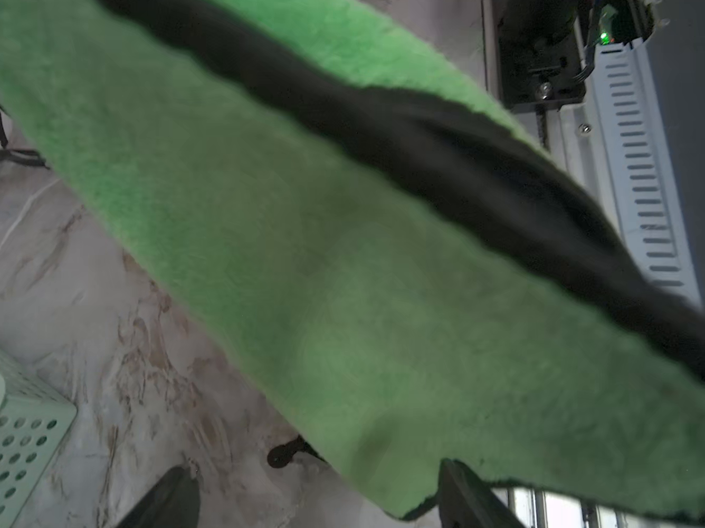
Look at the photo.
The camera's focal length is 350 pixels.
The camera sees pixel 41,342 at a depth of 34.3 cm.
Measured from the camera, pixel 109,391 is 31.0 cm away.
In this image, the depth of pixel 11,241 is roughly 41.1 cm.
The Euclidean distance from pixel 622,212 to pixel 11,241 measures 65.9 cm.
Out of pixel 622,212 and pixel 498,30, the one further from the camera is pixel 498,30.
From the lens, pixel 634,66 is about 37.2 cm away.
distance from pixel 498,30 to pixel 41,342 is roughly 57.4 cm
